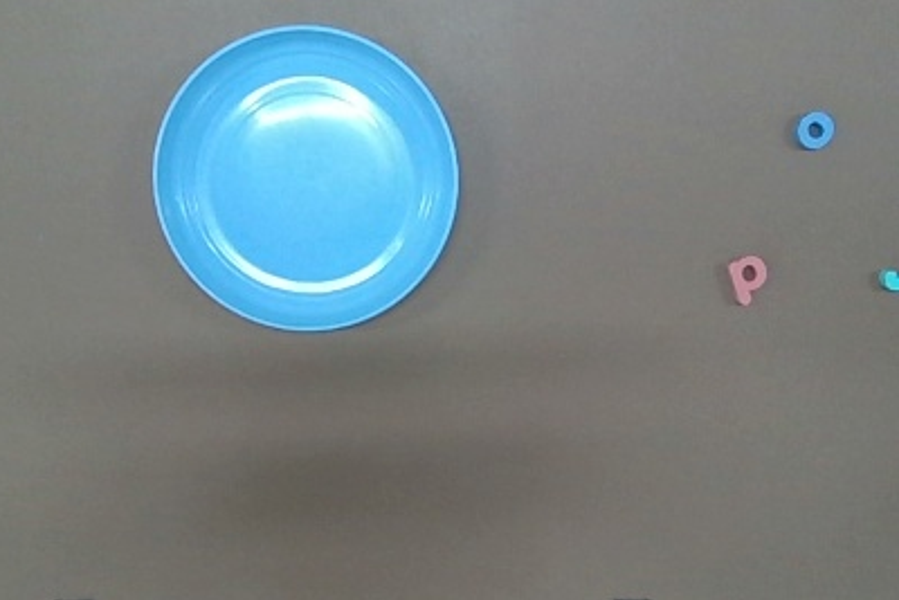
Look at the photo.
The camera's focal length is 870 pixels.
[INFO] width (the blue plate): 0.20 m
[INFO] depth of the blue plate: 0.58 m
